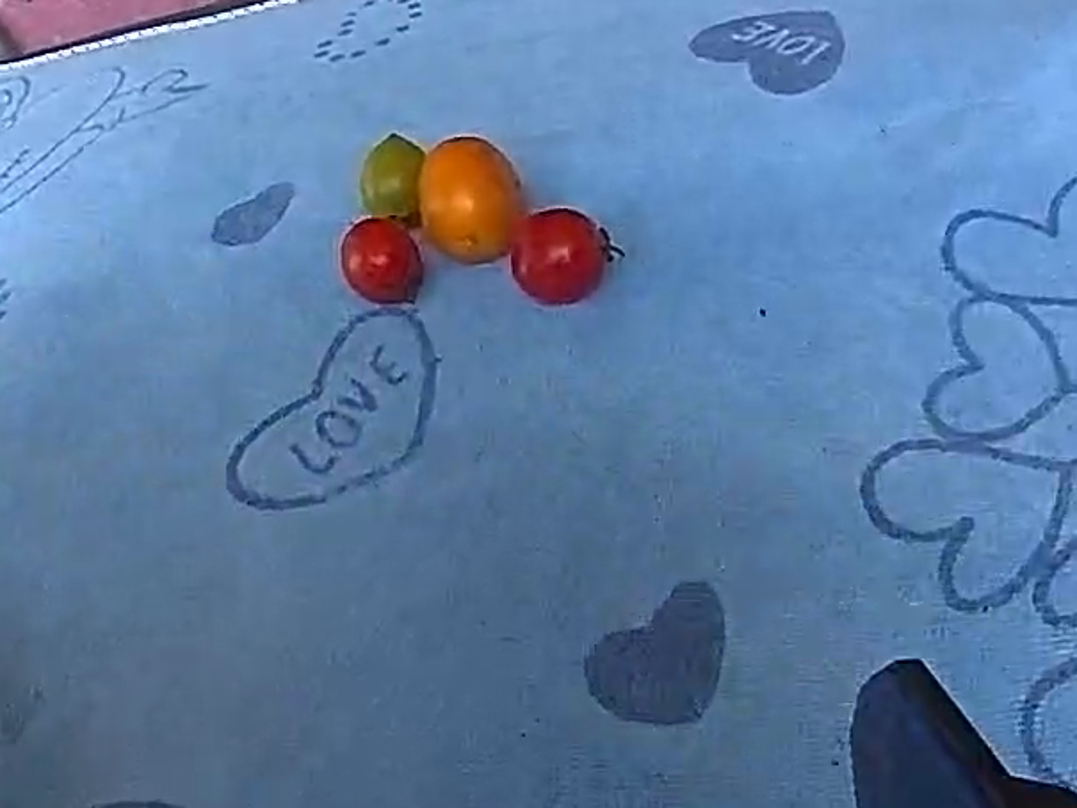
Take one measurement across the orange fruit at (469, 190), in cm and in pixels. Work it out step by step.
Real span ≈ 4.1 cm
Opposite edges: (469, 136), (469, 262)
Span in pixels = 262 - 136 = 126 px
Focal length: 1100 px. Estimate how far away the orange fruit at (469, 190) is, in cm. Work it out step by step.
Depth = focal length × real span / span in pixels = 1100 × 4.1 / 126 = 35.8 cm
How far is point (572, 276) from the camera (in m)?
0.320
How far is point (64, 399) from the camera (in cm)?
36.1
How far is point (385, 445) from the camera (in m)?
0.306
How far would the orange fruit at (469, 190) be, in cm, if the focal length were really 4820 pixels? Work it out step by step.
Depth = focal length × real span / span in pixels = 4820 × 4.1 / 126 = 156.8 cm
